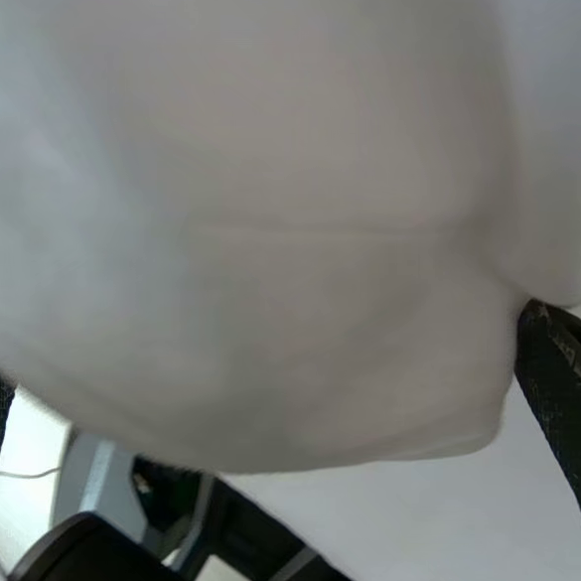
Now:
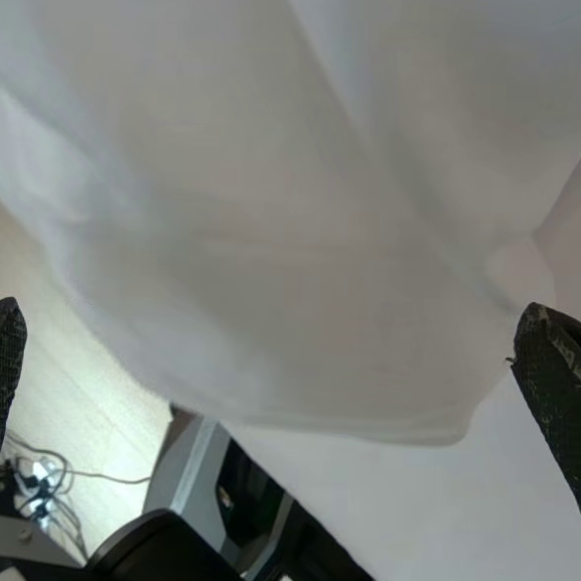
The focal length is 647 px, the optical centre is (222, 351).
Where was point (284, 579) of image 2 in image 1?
[211, 559]
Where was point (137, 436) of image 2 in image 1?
[37, 424]
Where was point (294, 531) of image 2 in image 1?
[218, 510]
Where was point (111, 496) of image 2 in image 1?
[14, 495]
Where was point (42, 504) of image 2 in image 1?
out of view
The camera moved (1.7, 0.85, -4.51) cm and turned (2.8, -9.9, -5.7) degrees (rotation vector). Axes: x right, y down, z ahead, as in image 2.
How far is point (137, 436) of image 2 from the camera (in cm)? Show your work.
Match in image 1: (37, 424)
Lens distortion: small
Without the rotation = (37, 424) rotated by (-2.8, 9.9, 5.7) degrees = (145, 440)
Parallax in x = 145 - 137 = 8 px, too small to triangulate
Depth ≈ 145.6 cm
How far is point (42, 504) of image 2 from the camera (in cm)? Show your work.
Match in image 1: out of view, so can't triangulate
Depth ≈ 193.1 cm
